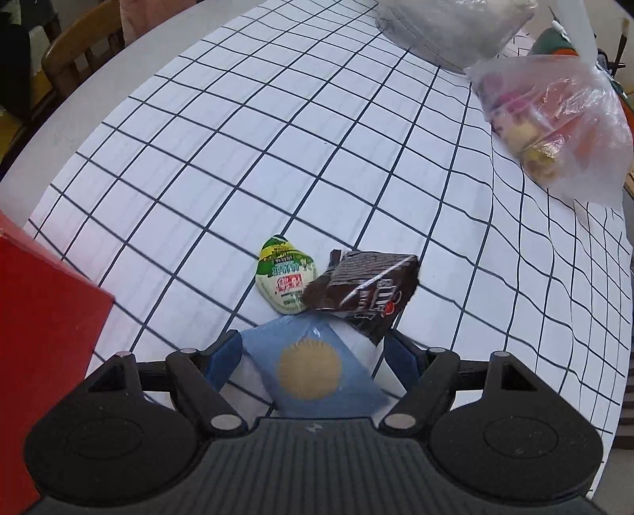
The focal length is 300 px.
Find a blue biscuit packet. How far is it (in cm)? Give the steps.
Position in the image: (311, 376)
Edges: (272, 399), (346, 345)
Span in pixels = √((346 - 272)² + (399 - 345)²) = 92 px
Real span ≈ 5.2 cm
Distance from the camera = focal length · real span / span in pixels = 300 · 5.2 / 92 = 17.0 cm
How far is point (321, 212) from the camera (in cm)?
20.6
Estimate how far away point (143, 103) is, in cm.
22.0
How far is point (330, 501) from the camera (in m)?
0.039
